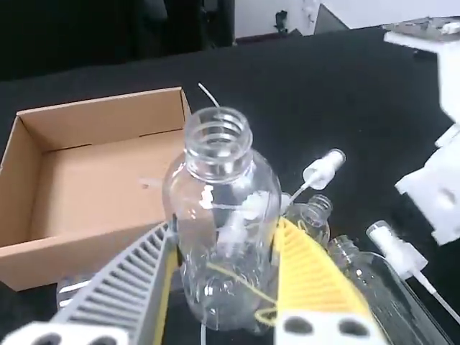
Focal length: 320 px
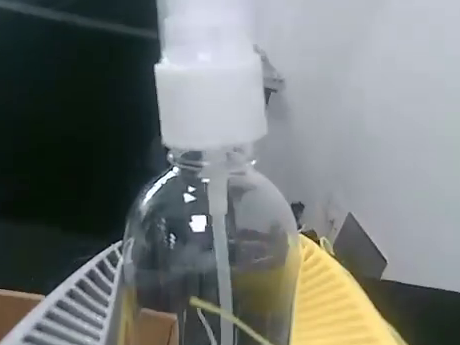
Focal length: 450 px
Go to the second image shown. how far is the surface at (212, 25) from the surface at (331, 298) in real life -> 2.6 inches
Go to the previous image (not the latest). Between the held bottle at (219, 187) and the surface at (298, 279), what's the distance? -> 1.4 inches
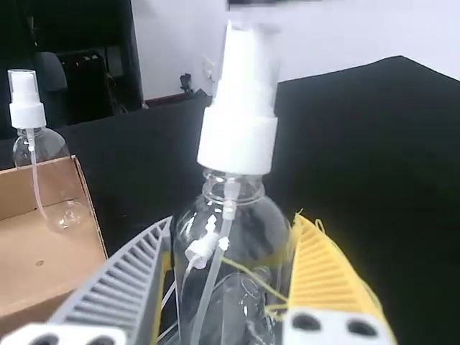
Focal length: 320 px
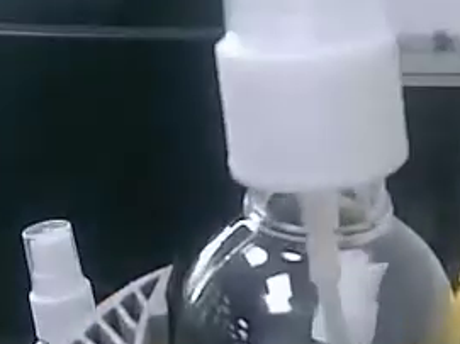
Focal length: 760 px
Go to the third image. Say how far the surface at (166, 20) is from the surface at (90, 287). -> 75.0 inches
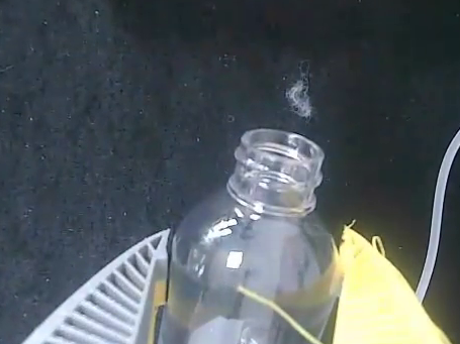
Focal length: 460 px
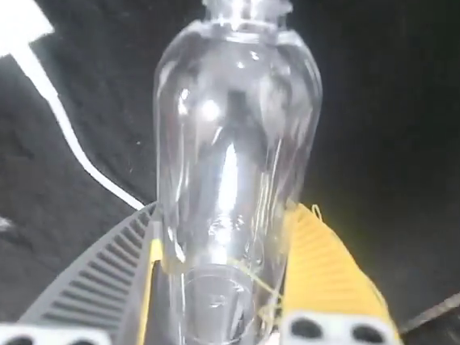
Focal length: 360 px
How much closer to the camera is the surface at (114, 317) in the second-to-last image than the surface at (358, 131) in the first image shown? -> 11.8 inches
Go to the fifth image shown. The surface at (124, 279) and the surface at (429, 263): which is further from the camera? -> the surface at (429, 263)
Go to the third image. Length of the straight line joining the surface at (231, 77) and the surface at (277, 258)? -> 2.5 inches
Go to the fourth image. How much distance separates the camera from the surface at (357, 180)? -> 3.9 inches
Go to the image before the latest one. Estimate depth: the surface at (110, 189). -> 7.4 inches
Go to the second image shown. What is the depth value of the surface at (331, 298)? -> 4.1 inches
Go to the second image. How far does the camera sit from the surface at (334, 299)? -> 4.0 inches
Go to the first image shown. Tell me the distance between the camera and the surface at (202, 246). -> 4.5 inches
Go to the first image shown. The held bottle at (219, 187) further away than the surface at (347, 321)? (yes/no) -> yes
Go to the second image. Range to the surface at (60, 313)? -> 3.7 inches
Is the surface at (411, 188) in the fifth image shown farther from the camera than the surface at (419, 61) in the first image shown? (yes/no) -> no
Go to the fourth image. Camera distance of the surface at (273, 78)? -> 3.8 inches
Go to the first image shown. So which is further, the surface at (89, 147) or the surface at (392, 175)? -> the surface at (89, 147)
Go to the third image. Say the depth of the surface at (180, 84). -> 77.1 inches
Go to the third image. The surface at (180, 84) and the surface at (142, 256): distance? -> 77.1 inches
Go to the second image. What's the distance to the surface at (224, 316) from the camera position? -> 4.2 inches
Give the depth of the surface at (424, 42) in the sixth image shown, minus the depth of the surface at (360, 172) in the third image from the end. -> 1.7 inches
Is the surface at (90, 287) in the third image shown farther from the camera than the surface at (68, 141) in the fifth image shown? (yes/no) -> no
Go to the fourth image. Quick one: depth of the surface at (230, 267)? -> 4.5 inches
